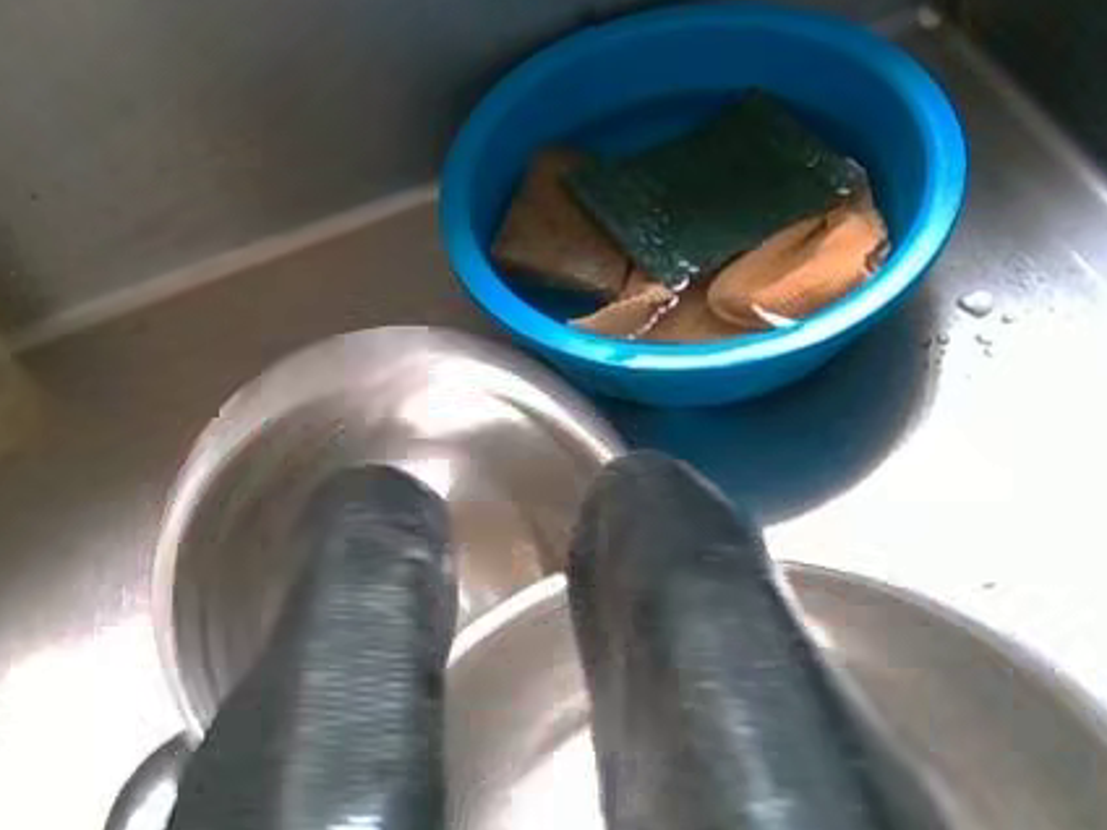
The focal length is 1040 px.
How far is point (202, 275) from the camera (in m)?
0.417
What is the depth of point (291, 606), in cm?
7.5
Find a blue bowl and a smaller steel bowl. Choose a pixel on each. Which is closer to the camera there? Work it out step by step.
Blue bowl: pixel (622, 87), depth: about 37.0 cm
Smaller steel bowl: pixel (455, 408), depth: about 30.5 cm
Compare the depths: 30.5 < 37.0
Closer: smaller steel bowl
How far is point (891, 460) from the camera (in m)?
0.310
